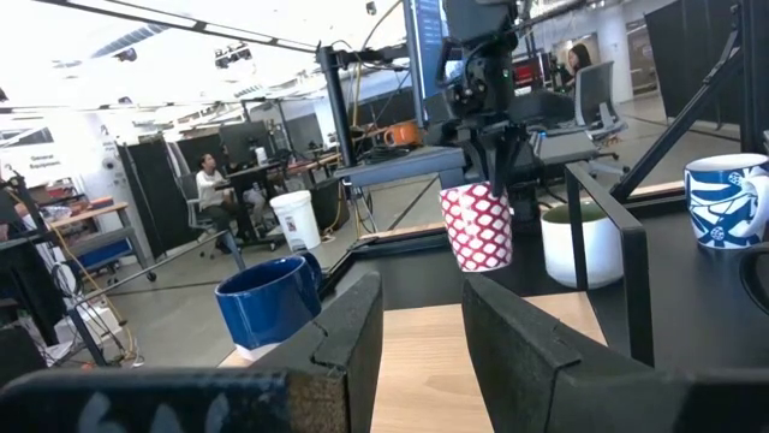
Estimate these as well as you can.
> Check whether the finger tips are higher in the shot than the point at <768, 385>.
Yes
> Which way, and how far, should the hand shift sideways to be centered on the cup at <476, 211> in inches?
Right 3.7 inches
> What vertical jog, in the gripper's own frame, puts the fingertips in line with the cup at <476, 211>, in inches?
Down 3.6 inches
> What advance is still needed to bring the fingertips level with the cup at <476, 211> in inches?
13.4 inches
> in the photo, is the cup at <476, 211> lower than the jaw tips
No
